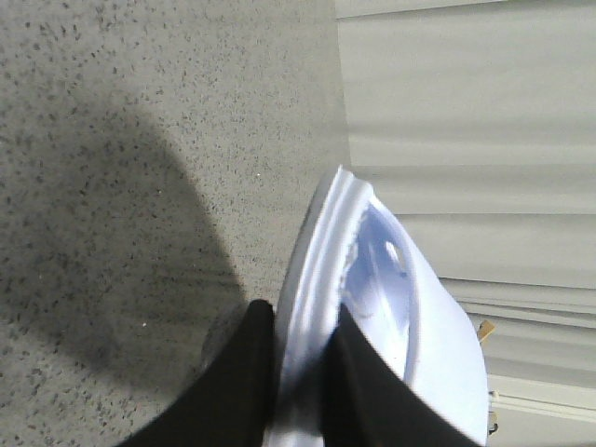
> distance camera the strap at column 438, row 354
14.0 centimetres
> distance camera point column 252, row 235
34.5 centimetres
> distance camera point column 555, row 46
53.8 centimetres
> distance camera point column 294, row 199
44.6 centimetres
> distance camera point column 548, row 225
79.9 centimetres
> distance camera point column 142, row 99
20.4 centimetres
